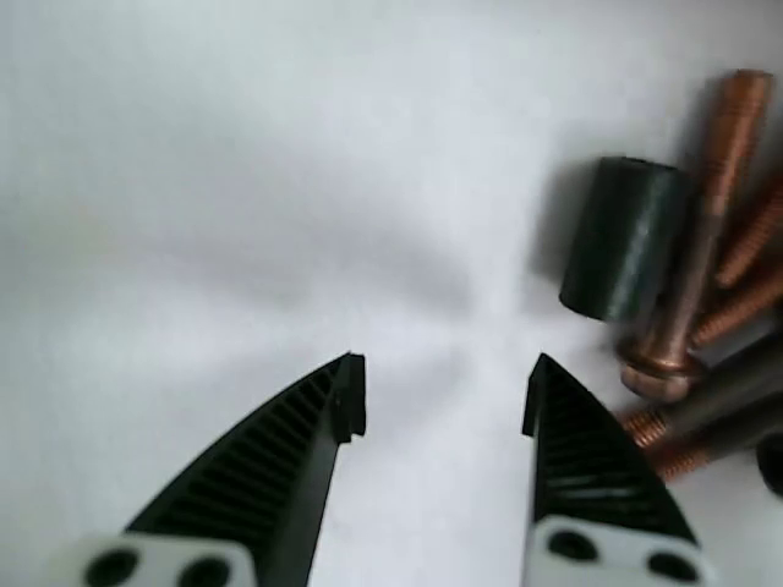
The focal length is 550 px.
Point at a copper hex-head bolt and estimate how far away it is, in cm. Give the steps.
Position in the image: (658, 369)
Opposite edges: (652, 397), (729, 78)
Size in pixels = sqrt((729 - 652)^2 + (397 - 78)^2) = 328 px
True size ≈ 7.5 cm
Distance = focal length * true size / size in pixels = 550 * 7.5 / 328 = 12.6 cm
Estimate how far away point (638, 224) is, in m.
0.118
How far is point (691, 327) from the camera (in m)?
0.133
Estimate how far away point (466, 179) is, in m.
0.131
